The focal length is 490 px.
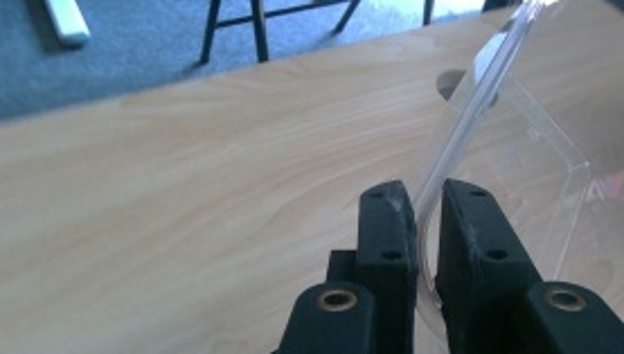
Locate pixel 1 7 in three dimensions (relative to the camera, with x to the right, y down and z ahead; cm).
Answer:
(-82.0, -44.7, 145.0)

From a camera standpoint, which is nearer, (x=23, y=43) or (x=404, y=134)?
(x=404, y=134)

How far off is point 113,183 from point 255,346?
13.0 cm

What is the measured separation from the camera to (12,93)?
123.4 cm

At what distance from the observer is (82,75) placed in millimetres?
1287

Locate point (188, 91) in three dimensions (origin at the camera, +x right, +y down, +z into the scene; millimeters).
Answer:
(-83, -58, 352)

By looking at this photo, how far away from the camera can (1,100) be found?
1217 millimetres

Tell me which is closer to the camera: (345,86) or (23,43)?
(345,86)

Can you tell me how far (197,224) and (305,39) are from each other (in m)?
1.232

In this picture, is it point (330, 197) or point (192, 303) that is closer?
point (192, 303)

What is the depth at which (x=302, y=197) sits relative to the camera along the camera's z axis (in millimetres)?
295

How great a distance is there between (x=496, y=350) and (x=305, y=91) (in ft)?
0.984

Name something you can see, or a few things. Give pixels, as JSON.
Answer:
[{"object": "clear plastic lid", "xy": [595, 149]}]

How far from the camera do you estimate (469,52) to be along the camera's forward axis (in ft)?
1.338

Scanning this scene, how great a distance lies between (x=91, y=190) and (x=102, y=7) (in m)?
1.366

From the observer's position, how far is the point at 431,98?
36.5cm

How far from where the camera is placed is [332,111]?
0.348 meters

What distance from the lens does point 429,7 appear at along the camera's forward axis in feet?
3.629
